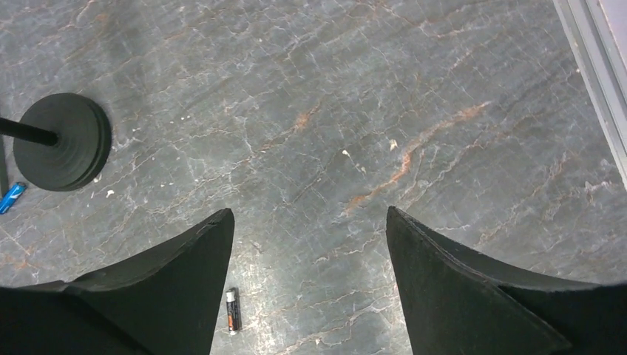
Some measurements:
- Forward gap along the approach axis between gripper tips and the battery at (231, 292)? In cm, please.
- 3.4 centimetres
- sideways move needed to align with the battery at (231, 292)? In cm, please.
- Left: 8.0 centimetres
